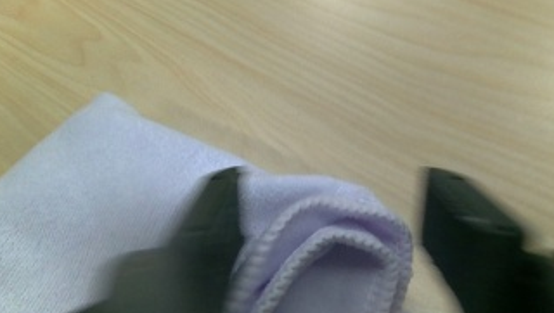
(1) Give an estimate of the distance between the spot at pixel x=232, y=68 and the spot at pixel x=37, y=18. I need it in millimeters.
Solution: Roughly 157 mm.
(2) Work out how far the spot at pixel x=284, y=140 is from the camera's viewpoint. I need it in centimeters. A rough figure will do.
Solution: Estimated at 19 cm.
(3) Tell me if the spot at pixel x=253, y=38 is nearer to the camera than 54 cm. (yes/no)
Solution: Yes.
